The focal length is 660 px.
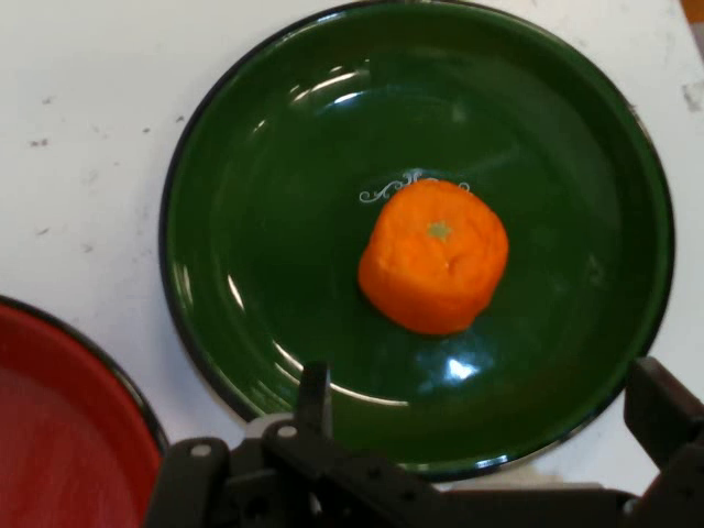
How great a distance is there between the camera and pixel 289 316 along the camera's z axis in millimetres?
311

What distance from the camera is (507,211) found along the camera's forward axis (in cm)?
32.3

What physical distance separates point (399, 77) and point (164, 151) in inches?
4.98

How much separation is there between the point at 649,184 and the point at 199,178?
206 millimetres

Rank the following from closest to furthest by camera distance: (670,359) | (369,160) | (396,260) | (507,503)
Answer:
(507,503), (396,260), (670,359), (369,160)

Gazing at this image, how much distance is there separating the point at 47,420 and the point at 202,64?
0.19 meters

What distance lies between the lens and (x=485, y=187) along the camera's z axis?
32.8cm

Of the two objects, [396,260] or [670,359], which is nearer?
[396,260]

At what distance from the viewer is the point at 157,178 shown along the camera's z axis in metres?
0.34

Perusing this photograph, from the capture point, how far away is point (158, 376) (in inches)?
12.07

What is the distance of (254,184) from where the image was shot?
0.33 m

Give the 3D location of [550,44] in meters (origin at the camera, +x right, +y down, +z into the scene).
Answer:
(0.095, -0.106, 0.324)

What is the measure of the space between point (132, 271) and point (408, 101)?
162mm

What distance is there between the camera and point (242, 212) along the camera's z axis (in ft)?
1.06

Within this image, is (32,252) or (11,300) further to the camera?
(32,252)

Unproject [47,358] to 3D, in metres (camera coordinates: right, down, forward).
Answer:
(-0.130, 0.041, 0.286)

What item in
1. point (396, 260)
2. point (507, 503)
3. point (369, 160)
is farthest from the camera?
point (369, 160)

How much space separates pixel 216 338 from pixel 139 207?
8.7 cm

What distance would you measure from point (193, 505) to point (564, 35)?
1.076 ft

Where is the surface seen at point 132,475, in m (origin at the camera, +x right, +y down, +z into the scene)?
(-0.091, 0.088, 0.277)

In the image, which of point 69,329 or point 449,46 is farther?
point 449,46

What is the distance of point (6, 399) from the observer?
295mm

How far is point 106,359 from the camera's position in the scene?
0.28 meters
